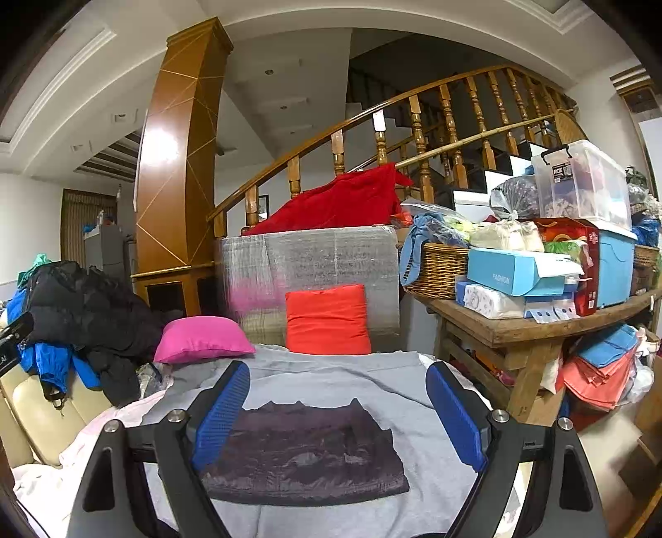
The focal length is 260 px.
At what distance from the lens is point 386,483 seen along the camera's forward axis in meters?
0.37

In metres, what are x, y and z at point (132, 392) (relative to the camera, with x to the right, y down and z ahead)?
(-0.723, 0.356, 0.628)

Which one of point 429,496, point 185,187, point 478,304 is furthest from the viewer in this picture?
point 185,187

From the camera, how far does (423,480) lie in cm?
38.8

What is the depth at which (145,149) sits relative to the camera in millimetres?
969

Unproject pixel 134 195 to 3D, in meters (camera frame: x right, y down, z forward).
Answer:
(-1.137, -0.544, 1.016)

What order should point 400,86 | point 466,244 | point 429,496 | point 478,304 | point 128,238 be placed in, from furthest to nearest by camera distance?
point 128,238 → point 400,86 → point 466,244 → point 478,304 → point 429,496

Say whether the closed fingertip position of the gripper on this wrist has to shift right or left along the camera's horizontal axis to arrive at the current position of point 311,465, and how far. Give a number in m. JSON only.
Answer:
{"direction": "left", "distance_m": 0.048}

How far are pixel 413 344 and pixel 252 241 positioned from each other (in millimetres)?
1055

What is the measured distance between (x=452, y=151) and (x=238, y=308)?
1.58 m

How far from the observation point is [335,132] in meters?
1.24

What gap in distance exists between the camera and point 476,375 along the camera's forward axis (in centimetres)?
98.5

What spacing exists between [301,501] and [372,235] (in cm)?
115.4

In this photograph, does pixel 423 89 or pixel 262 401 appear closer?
pixel 262 401

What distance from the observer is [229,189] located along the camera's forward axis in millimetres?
3961

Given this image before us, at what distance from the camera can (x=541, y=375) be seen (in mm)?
601

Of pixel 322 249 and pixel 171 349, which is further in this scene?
pixel 322 249

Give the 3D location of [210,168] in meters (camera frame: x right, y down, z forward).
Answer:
(-0.768, -0.752, 1.284)

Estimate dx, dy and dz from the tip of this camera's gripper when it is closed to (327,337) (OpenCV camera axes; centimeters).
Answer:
(-4.1, 17.4, 101.1)

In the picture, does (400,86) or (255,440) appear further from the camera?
(400,86)

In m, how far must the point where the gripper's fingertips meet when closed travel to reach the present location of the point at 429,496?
0.45

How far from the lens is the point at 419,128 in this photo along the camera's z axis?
126.0cm

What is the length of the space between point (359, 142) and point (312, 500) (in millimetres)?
4321

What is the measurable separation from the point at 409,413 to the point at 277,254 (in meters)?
0.99

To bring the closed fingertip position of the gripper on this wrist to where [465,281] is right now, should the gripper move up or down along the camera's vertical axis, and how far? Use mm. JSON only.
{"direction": "up", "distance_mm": 73}

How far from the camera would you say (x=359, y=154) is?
12.106 ft

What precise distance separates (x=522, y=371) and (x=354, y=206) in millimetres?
1069
